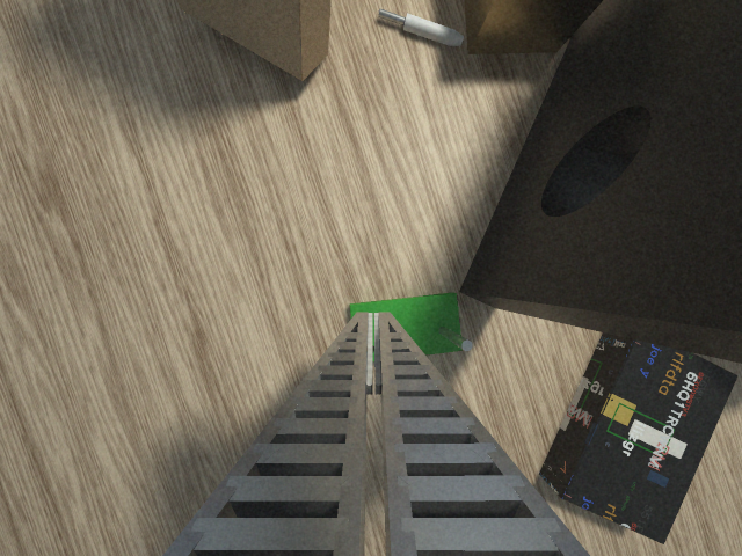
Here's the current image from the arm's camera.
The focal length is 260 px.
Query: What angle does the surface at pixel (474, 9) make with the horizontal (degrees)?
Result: 90 degrees.
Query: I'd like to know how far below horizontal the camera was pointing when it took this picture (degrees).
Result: 87 degrees.
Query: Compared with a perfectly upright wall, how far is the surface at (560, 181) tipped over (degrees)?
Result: 78 degrees.
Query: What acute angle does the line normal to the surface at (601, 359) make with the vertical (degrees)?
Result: 90 degrees.
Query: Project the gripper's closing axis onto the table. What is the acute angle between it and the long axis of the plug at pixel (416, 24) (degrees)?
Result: 16 degrees.
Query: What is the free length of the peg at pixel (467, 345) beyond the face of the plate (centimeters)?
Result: 4 cm.
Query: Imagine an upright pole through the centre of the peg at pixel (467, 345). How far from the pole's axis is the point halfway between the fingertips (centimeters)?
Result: 5 cm.
